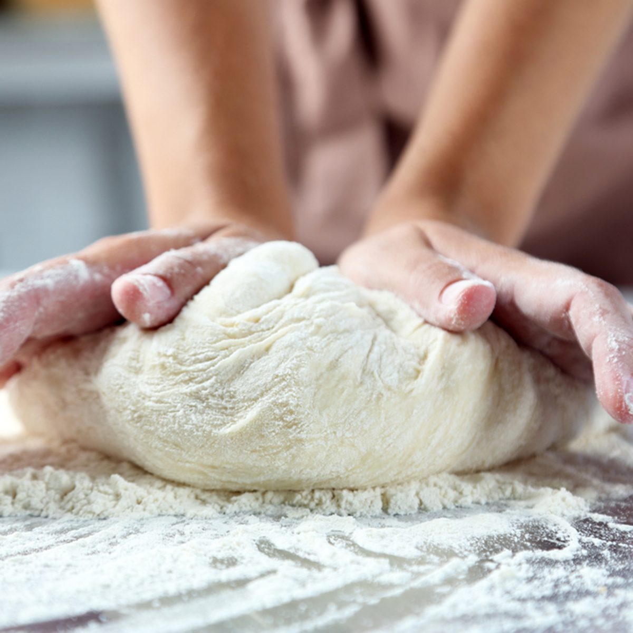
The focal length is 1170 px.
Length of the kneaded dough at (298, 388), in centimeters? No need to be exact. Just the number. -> 23
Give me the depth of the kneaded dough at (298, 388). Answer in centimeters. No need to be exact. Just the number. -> 45
